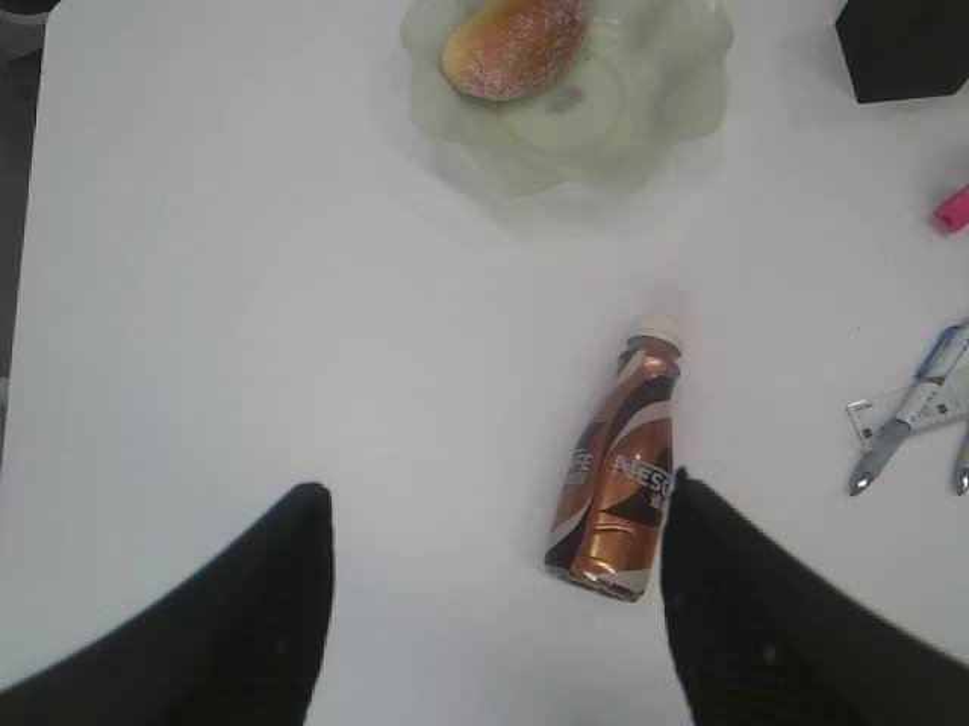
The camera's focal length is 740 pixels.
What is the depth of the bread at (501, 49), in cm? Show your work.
True span ≈ 9.1 cm
Edge pixels: (444, 49), (577, 49)
Span in pixels = 577 - 444 = 133 px
Distance from the camera = focal length · true span / span in pixels = 740 · 9.1 / 133 = 50.6 cm
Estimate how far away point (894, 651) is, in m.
0.073
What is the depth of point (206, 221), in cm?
51.5
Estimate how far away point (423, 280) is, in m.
0.499
